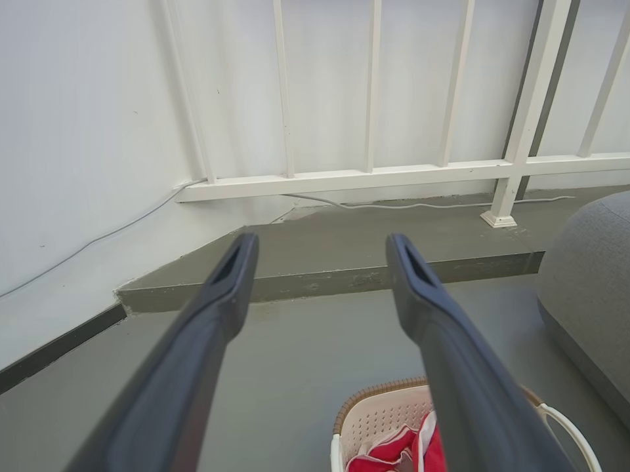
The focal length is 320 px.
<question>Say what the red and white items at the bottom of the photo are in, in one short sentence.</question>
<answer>The red and white items are in a basket.</answer>
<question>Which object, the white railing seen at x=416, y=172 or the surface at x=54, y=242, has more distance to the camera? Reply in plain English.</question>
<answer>It would be the white railing seen at x=416, y=172.</answer>
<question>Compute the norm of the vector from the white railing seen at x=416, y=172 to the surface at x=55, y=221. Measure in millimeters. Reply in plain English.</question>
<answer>784 mm</answer>
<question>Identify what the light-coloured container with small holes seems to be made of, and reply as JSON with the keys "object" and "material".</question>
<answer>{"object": "basket", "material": "plastic"}</answer>
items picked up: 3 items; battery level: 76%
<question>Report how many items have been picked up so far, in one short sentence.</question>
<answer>So far, 3 items have been picked up.</answer>
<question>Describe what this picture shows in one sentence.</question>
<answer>Two dark gripper fingers reach over a grey floor toward a raised ledge with a white railing, with a basket holding red and white items at the bottom and a rounded grey object on the right.</answer>
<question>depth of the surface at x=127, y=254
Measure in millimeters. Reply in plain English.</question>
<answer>715 mm.</answer>
